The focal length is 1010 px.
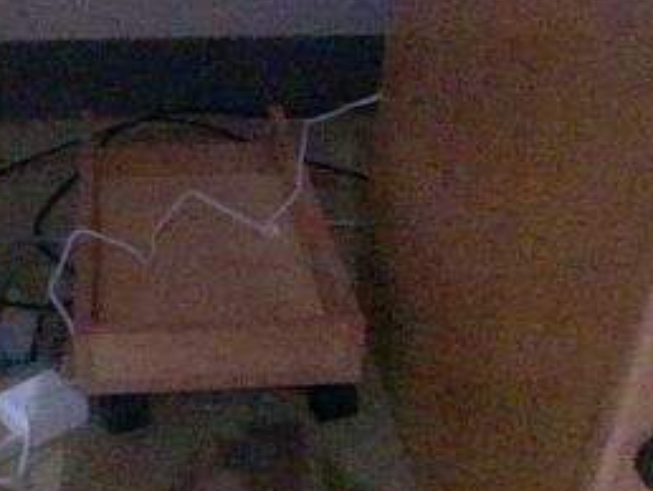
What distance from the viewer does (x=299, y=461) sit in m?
0.886

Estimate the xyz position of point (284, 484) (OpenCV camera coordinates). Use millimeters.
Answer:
(-37, 204, 862)

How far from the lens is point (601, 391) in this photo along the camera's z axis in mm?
484

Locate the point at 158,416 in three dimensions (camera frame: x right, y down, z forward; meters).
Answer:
(-0.155, 0.157, 0.911)

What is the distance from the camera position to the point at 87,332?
33.55 inches

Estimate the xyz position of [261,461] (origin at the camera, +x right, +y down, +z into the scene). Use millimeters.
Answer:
(-58, 189, 881)

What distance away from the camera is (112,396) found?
89.7cm

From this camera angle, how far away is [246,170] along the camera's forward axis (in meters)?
1.173

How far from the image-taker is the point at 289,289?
38.96 inches

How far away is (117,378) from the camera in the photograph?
86.0 cm

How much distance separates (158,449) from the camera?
0.879m

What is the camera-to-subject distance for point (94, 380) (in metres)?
0.858
